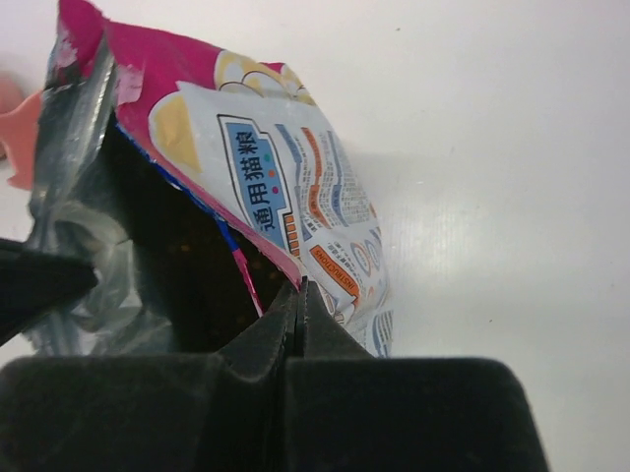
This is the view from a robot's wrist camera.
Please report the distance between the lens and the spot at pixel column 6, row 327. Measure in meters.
0.16m

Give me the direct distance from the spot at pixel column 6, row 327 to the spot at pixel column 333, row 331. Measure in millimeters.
153mm

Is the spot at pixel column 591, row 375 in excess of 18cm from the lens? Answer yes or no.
yes

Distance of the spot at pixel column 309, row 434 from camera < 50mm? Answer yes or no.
yes

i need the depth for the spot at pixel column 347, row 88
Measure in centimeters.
46cm

